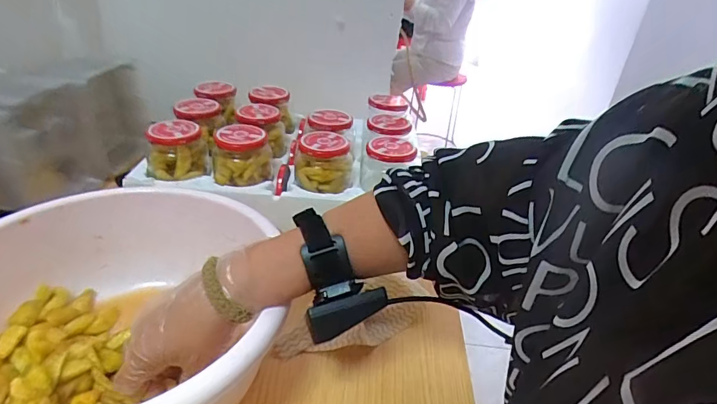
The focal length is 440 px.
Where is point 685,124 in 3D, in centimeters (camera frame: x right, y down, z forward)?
(17.0, -4.0, 23.0)

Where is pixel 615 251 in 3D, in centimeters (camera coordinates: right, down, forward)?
(13.7, 2.7, 23.6)

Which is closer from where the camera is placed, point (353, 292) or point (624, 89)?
point (353, 292)

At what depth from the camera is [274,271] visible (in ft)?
1.132

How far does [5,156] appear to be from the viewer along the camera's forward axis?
559 millimetres

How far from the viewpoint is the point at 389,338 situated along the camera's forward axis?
49.7 centimetres

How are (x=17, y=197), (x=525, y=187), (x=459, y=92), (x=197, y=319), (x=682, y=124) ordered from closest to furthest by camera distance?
(x=682, y=124) < (x=525, y=187) < (x=197, y=319) < (x=17, y=197) < (x=459, y=92)

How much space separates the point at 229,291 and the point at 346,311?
96 millimetres

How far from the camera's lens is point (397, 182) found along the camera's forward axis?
36.0 cm

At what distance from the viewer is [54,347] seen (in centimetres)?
39.6

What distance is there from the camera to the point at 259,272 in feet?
1.117

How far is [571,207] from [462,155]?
3.94 inches

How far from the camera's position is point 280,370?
0.450 m

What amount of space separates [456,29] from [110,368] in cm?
217.9

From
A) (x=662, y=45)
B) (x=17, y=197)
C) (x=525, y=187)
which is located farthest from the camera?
(x=662, y=45)

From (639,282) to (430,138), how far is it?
2765mm

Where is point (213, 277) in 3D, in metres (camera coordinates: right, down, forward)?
(-0.114, 0.059, 0.349)

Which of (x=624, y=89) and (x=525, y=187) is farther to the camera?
(x=624, y=89)

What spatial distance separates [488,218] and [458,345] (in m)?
0.224

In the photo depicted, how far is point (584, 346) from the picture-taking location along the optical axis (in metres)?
0.233

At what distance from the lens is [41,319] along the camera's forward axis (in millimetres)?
442

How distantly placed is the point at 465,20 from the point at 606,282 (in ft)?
7.757

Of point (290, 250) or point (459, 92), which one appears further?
point (459, 92)
